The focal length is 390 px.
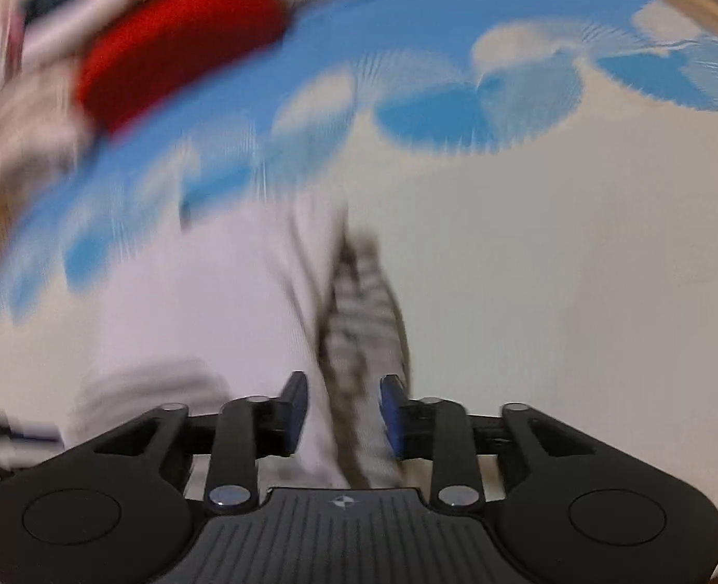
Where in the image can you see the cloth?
[362, 324]

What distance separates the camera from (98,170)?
819mm

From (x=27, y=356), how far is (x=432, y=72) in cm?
80.8

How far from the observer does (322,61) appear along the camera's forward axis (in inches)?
24.20

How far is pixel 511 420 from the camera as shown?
0.085 m

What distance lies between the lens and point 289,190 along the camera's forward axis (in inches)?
16.88

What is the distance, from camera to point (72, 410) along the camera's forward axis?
1.237 ft

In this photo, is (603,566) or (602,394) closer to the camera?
(603,566)

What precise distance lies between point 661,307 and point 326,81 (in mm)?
558

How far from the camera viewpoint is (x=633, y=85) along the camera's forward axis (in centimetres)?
32.3

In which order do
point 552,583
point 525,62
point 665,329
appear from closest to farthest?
point 552,583 < point 665,329 < point 525,62

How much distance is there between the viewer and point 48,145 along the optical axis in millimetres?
776

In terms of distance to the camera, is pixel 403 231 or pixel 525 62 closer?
pixel 403 231

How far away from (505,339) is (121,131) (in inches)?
41.78

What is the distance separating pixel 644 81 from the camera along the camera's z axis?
0.320 meters

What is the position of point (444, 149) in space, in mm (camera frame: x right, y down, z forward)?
(87, -144, 370)

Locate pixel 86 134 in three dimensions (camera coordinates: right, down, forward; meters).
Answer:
(-0.759, -0.442, 0.826)

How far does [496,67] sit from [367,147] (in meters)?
0.212
